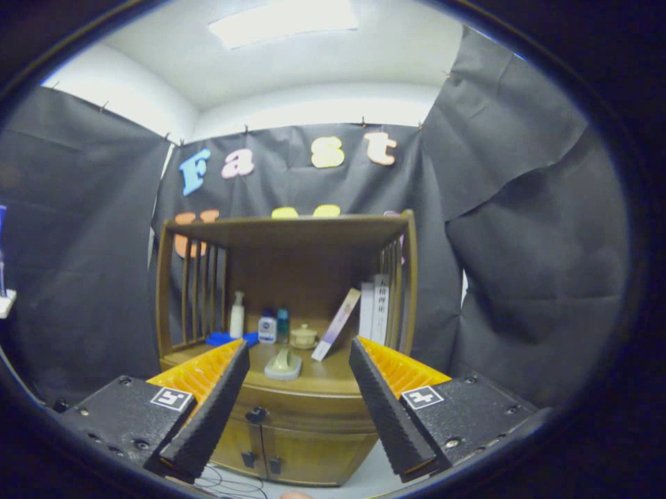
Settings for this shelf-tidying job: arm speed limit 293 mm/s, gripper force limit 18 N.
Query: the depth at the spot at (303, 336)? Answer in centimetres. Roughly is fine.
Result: 61
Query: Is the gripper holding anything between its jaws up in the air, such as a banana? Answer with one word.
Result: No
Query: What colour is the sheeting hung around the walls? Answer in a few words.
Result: Dark grey or black
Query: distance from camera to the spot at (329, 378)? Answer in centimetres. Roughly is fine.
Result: 42
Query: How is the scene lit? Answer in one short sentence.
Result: A bright panel light on the ceiling lights the room.
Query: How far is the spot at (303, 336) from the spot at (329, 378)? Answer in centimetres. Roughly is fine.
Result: 21
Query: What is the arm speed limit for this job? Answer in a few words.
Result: 293 mm/s
